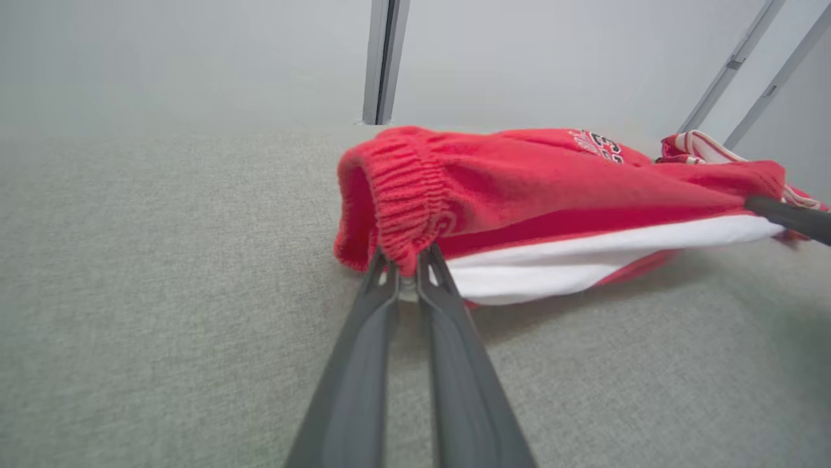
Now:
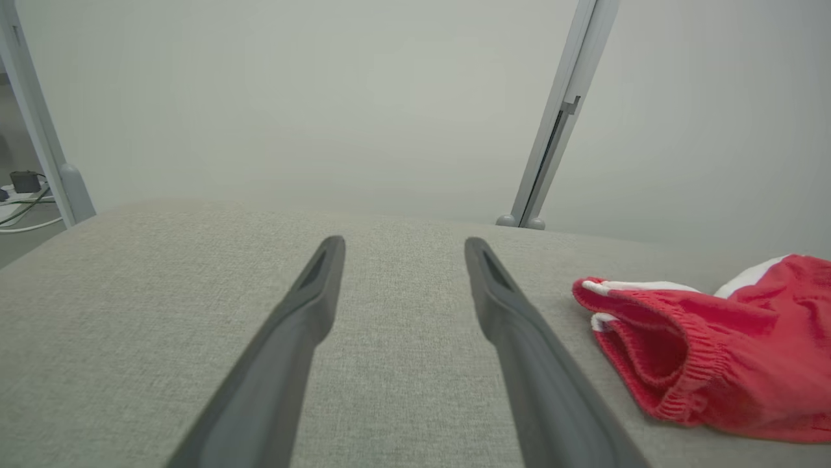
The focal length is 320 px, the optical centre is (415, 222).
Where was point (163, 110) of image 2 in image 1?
out of view
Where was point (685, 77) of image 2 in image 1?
out of view
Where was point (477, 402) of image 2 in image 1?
[240, 320]
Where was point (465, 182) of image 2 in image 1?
[301, 87]
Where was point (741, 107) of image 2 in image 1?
out of view
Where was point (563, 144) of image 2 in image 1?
[402, 32]
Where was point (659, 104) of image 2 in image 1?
out of view
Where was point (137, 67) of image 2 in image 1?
out of view
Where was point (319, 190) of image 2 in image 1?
[108, 120]
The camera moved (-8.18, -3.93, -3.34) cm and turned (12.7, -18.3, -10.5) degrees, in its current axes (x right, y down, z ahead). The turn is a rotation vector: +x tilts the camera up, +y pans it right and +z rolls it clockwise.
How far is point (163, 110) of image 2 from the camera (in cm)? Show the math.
Same point in image 1: out of view, so can't triangulate
Depth ≈ 61.8 cm
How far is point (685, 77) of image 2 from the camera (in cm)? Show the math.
Same point in image 1: out of view, so can't triangulate
Depth ≈ 58.1 cm
